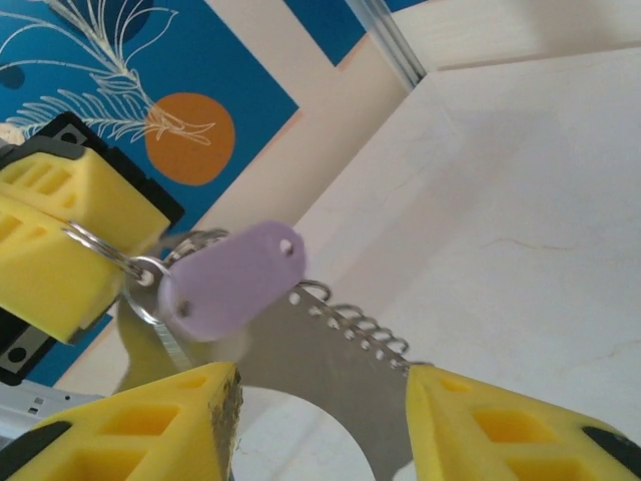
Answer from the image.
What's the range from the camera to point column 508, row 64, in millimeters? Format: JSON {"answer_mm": 624}
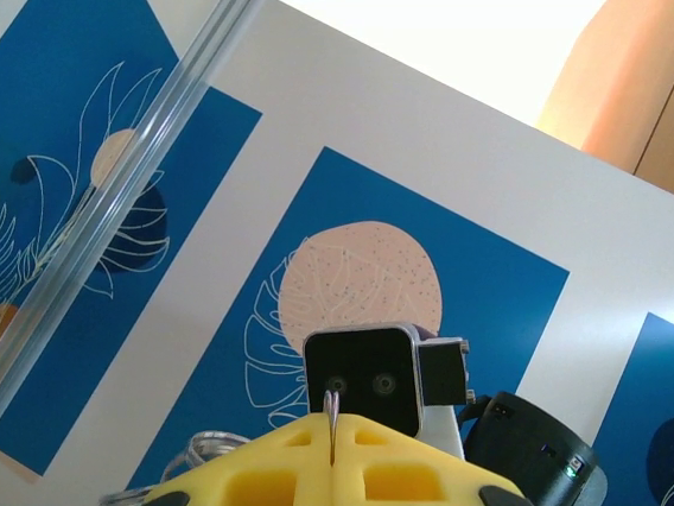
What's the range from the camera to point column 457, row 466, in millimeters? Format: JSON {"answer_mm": 70}
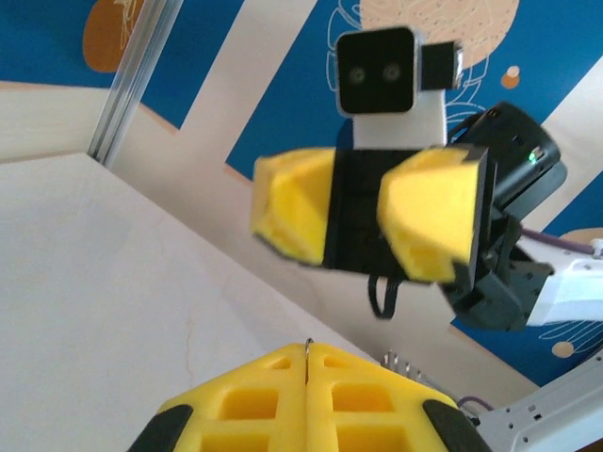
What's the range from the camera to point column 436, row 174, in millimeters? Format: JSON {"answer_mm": 118}
